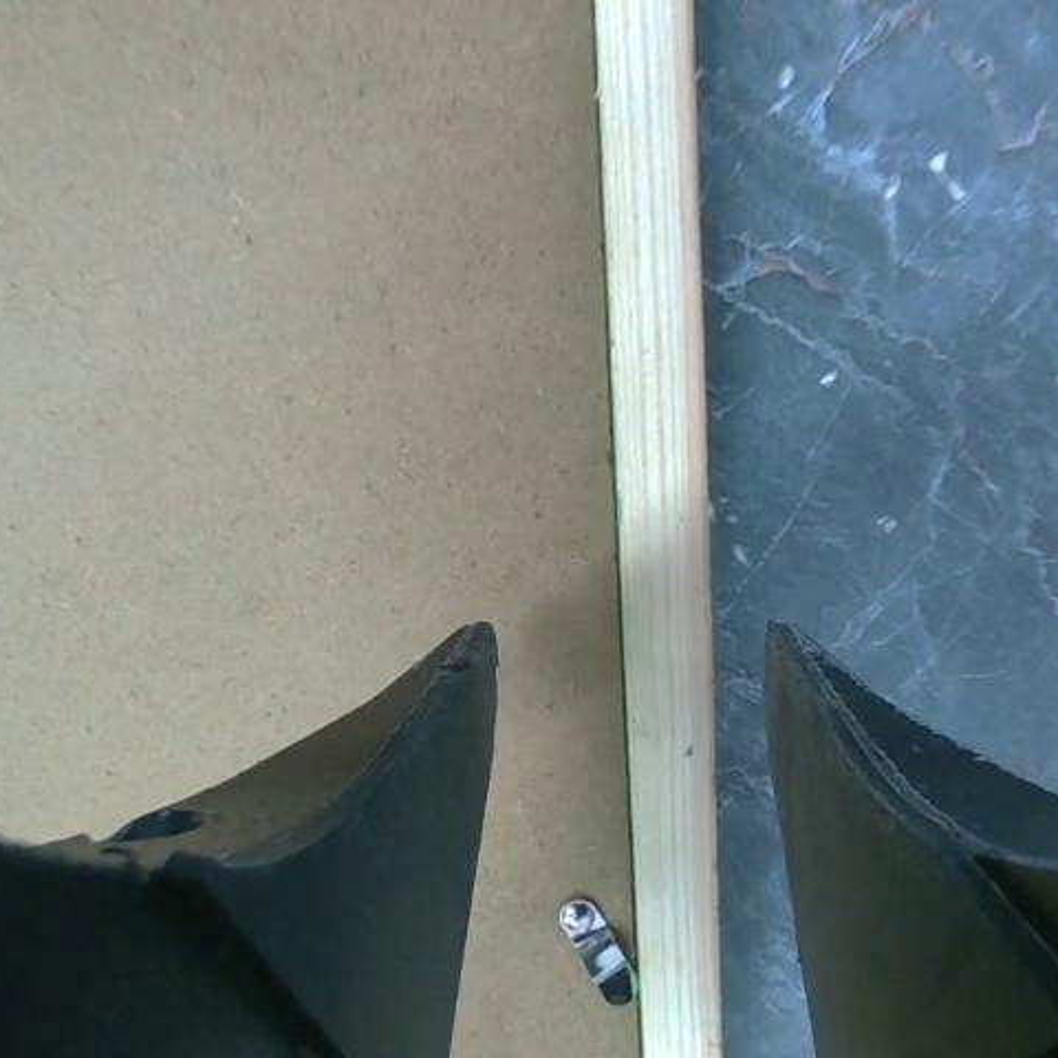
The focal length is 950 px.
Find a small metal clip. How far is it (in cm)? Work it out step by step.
Pixel: (585, 924)
Edges: (571, 900), (628, 1002)
Span in pixels = sqrt((628 - 571)^2 + (1002 - 900)^2) = 117 px
Real span: about 2.4 cm
Depth = focal length * real span / span in pixels = 950 * 2.4 / 117 = 19.5 cm
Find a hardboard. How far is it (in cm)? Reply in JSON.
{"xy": [157, 375], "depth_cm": 16.0}
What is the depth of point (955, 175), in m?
0.17
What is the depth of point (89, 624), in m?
0.17
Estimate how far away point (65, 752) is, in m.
0.17
